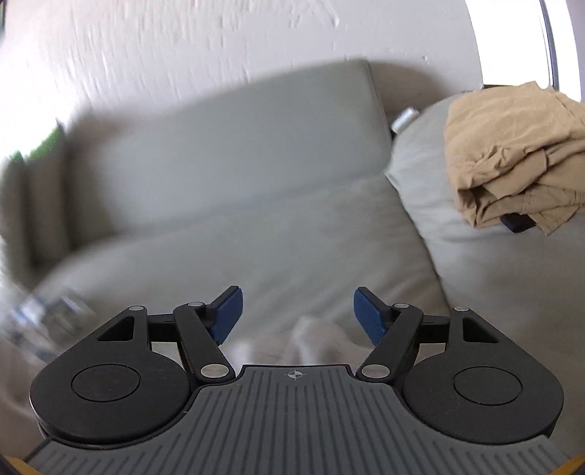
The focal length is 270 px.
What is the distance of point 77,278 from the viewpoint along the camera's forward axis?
454mm

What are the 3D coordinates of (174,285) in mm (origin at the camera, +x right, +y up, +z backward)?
(-179, -77, -360)

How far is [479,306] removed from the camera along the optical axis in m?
0.20

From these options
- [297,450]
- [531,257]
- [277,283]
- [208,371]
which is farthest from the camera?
[277,283]

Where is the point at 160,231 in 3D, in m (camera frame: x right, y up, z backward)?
(-0.300, 0.002, -0.538)

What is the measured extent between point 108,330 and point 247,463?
6.5cm

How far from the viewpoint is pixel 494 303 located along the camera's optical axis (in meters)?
0.19

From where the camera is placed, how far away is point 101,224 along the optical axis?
64.2 cm

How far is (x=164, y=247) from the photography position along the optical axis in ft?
1.53

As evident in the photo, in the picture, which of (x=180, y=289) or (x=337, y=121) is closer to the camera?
(x=180, y=289)

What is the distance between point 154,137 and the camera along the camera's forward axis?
58.3 cm

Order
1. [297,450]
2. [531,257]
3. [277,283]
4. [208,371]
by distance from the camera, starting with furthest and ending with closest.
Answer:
[277,283] → [531,257] → [208,371] → [297,450]

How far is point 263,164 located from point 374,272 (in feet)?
1.15

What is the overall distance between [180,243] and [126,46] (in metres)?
0.64

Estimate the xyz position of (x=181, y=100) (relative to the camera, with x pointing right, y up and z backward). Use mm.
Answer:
(-323, 362, -641)

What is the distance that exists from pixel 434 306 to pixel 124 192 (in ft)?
2.38

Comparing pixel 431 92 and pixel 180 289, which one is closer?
pixel 180 289

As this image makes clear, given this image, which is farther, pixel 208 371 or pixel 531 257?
pixel 531 257

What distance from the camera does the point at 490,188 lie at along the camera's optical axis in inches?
8.51

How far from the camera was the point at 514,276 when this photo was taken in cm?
18.4

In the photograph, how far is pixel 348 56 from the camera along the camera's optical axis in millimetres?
568

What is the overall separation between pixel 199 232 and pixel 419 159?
0.42 m

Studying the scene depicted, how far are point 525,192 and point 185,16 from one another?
812mm
